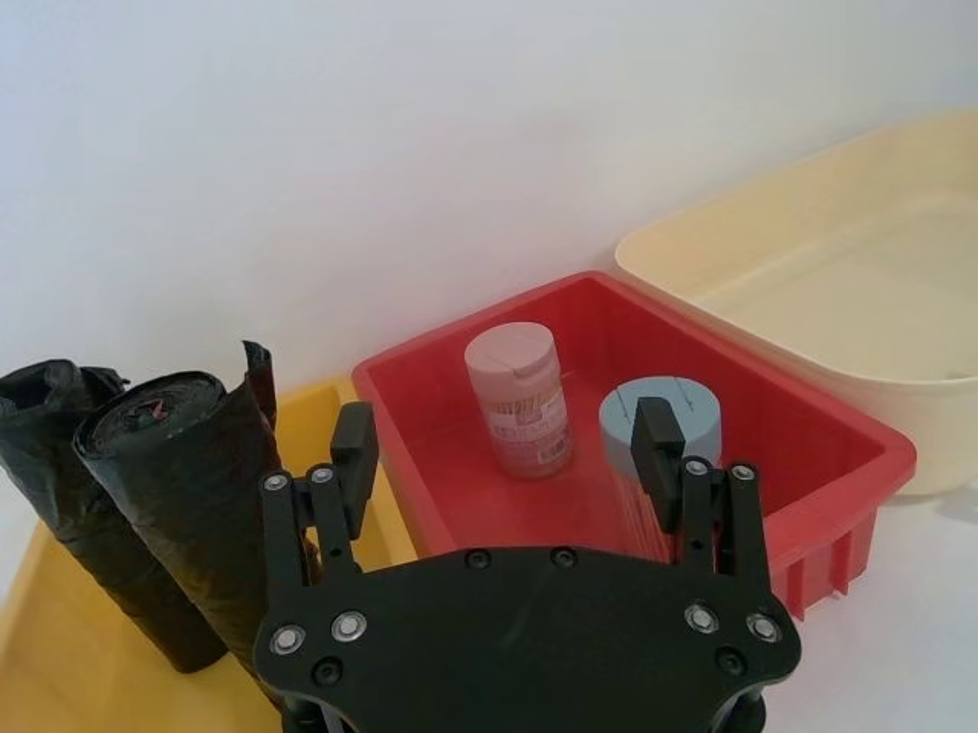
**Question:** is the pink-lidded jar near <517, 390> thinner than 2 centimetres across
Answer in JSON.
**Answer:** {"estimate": false}

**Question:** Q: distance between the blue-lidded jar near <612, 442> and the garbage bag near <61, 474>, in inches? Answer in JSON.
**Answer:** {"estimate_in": 8.8}

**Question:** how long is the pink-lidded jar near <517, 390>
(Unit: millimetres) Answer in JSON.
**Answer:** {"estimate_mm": 95}

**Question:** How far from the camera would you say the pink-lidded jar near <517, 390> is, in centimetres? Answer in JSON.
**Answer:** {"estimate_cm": 33.2}

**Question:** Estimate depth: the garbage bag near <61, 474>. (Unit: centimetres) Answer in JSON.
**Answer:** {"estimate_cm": 23.4}

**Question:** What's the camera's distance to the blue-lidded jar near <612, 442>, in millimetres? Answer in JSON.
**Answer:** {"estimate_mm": 263}

